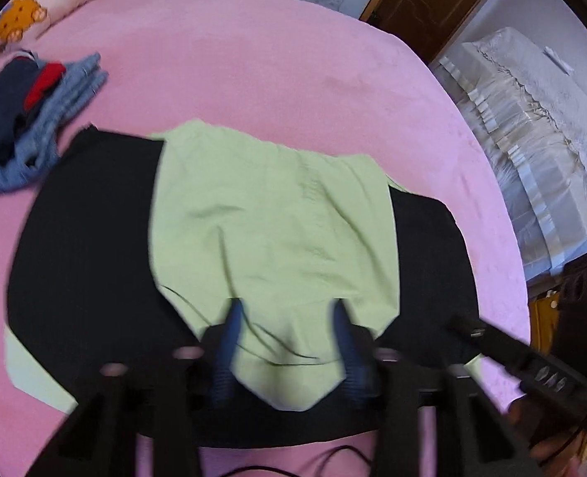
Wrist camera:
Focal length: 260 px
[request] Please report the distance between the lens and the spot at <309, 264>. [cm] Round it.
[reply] about 22 cm
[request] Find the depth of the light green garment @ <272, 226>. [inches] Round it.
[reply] about 9 in
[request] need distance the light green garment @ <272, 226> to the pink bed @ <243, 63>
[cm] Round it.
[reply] about 33 cm
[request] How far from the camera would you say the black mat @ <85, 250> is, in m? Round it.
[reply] about 0.18 m
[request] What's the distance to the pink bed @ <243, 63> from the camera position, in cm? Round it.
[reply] about 37 cm
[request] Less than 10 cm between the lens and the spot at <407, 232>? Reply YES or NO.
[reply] NO
